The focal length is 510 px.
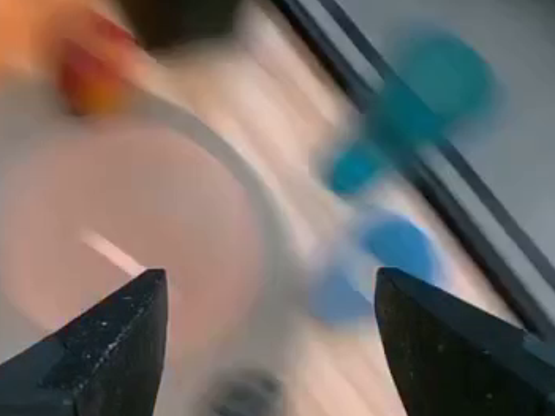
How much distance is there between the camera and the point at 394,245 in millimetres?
415

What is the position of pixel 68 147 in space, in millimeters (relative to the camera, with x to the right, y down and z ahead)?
(-154, -44, 362)

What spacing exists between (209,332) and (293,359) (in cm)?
7.3

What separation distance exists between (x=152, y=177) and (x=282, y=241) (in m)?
0.132

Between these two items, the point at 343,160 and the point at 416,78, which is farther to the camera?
the point at 343,160

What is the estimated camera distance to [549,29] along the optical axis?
7.501ft

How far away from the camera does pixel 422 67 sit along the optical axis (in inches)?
15.94

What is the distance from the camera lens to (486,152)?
1825mm

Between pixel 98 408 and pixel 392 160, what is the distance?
1.297ft

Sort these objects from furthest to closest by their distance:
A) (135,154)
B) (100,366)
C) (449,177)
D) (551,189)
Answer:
(551,189) > (449,177) > (135,154) > (100,366)

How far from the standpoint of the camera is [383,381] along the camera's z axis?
44.2 centimetres

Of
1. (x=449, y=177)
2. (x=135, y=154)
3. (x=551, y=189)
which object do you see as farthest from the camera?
(x=551, y=189)

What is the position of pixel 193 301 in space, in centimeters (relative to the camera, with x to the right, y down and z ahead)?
(-6.8, 7.5, 40.6)

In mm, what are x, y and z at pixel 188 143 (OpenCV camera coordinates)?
(-69, -50, 392)

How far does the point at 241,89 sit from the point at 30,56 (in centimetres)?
20.7

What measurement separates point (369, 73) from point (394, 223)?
256 millimetres

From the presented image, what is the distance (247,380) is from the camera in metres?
0.398

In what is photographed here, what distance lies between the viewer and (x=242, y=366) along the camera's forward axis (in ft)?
1.324

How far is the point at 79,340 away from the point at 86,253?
1.132 feet

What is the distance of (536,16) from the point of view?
2295mm

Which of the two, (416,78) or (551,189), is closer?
(416,78)

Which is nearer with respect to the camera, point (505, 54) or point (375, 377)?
point (375, 377)

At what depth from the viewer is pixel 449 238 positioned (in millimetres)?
539
